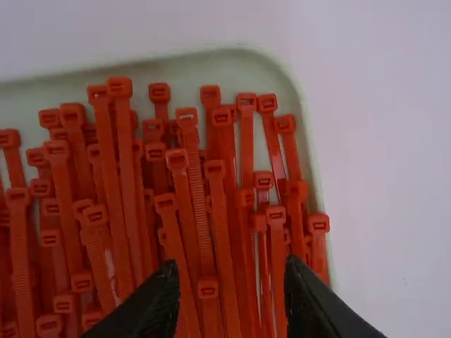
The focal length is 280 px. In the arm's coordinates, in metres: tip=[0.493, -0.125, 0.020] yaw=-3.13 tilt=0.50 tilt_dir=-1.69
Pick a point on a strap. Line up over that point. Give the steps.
Strap: at (165, 202)
Where the gripper would land: (227, 249)
Offset right in the picture ≈ -0.028 m
Offset up in the picture ≈ 0.021 m
Picture right, in the arm's axes = (cos(yaw), sin(yaw)) = (cos(-3.13), sin(-3.13)) = (-1.000, -0.012)
Picture up, in the arm's axes = (-sin(yaw), cos(yaw)) = (0.012, -1.000)
Move = offset right × picture right + offset up × picture up = -0.028 × (-1.000, -0.012) + 0.021 × (0.012, -1.000) = (0.028, -0.021) m
Target = tip + move = (0.493, -0.125) + (0.028, -0.021) = (0.521, -0.146) m
Distance to move = √(0.028² + (-0.021)²) = 0.035 m
Lined up already (within 0.02 m)? 0.035 ≥ 0.02, so no
